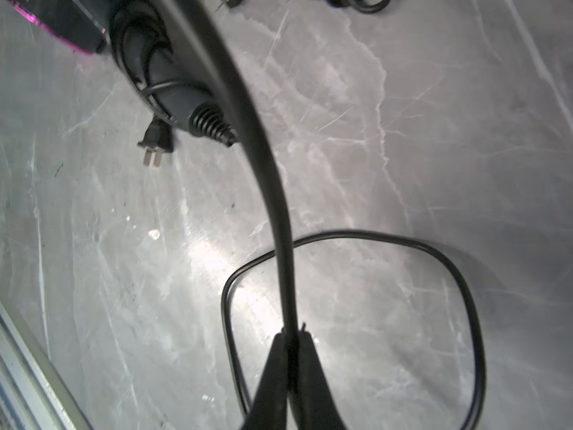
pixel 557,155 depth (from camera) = 15.5 centimeters
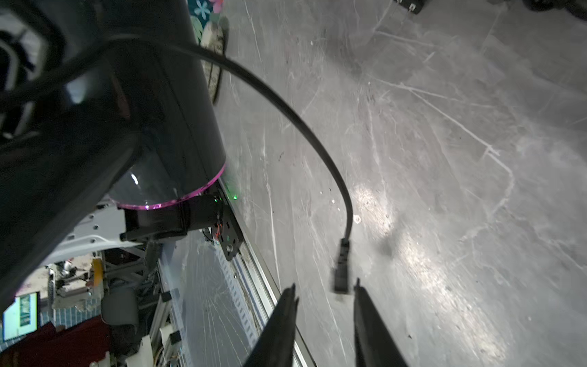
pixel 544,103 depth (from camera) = 13.4 centimeters
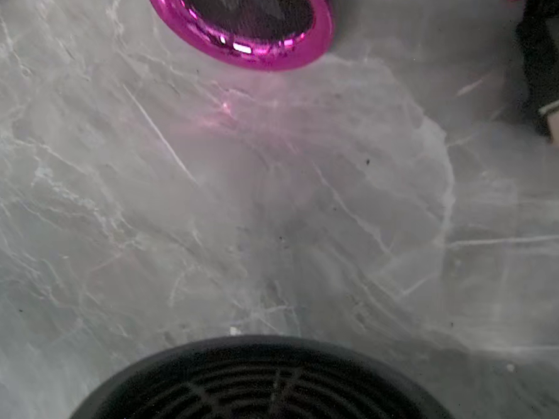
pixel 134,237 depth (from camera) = 19.8 centimeters
